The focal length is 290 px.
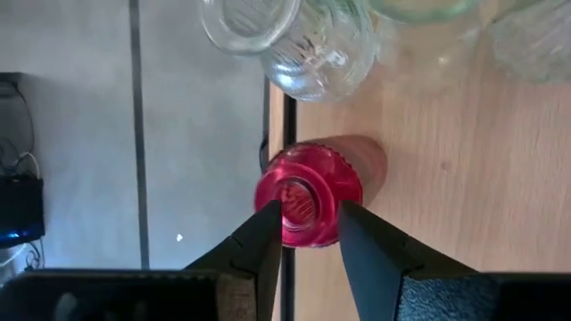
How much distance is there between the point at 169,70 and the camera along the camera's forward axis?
1.50 metres

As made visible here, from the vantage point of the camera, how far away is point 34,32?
1963mm

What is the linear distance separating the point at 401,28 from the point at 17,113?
9.488 feet

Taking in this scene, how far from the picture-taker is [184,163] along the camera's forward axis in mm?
1524

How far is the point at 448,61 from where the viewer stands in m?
0.20

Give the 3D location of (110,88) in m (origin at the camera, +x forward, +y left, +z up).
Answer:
(1.704, 1.054, 0.444)

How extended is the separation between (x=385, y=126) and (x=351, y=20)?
0.299ft

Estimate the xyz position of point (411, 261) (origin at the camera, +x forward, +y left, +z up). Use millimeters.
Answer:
(62, -27, -21)

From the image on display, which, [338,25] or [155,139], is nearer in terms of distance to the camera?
[338,25]

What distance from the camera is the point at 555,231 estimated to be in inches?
7.29

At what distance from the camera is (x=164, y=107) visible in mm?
1538

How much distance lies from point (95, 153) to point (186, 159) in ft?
2.52

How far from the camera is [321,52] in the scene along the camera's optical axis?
0.523 ft

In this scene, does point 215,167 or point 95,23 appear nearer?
point 215,167

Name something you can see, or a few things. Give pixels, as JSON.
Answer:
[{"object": "ribbed red glass vase", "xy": [307, 193]}]

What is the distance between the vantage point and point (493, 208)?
0.20m

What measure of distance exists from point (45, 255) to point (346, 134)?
2.85 meters
